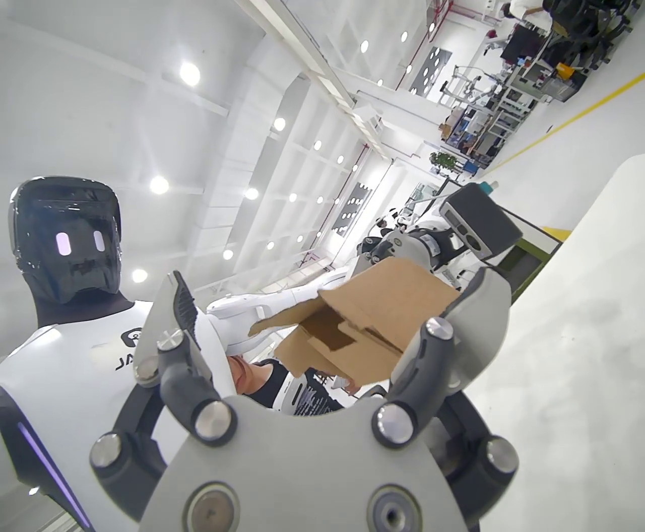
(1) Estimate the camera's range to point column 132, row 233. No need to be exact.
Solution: I'd say 14 feet.
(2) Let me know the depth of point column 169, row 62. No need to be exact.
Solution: The depth is 11 feet.
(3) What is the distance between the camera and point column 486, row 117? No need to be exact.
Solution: 14 feet from the camera.
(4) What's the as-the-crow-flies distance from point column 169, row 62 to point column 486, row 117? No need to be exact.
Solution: About 18 feet, straight-line.
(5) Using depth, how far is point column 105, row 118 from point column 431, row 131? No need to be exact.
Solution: Approximately 19 feet.
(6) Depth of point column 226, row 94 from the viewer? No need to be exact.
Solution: Looks like 14 feet.
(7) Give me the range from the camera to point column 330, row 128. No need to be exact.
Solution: Roughly 20 feet.
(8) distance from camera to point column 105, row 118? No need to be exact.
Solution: Maybe 11 feet.
